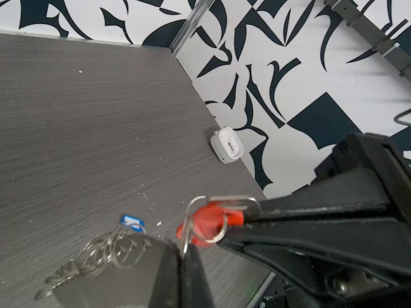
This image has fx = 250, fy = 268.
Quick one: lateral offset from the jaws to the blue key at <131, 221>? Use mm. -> Left: 82 mm.
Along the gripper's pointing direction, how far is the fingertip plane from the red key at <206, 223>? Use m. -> 0.023 m.
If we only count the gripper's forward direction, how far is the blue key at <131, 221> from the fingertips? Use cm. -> 27.0 cm.
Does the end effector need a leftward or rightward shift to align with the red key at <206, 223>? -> Right.
